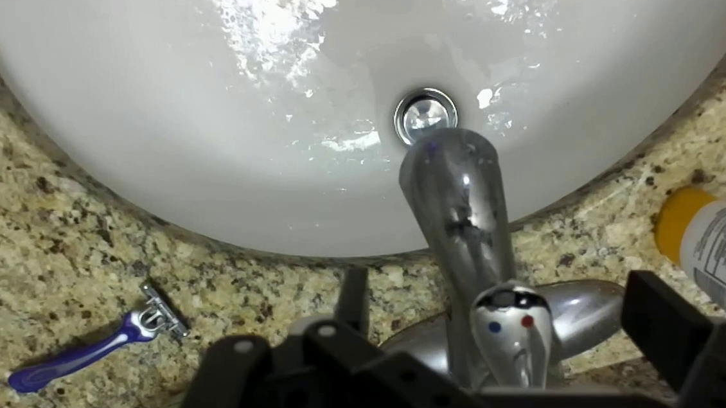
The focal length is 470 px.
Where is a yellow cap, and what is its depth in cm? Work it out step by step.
Location: (678, 221)
Opposite edges: (661, 252), (697, 188)
Apparent size = √((697 - 661)² + (252 - 188)²) = 73 px
Real size ≈ 3.9 cm
Distance = focal length × real size / apparent size = 470 × 3.9 / 73 = 25.1 cm
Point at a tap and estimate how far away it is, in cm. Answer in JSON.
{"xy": [464, 202], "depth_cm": 18.8}
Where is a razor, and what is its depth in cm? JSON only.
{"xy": [84, 356], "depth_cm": 26.9}
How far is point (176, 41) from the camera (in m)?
0.237
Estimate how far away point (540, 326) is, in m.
0.171
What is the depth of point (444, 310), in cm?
29.1
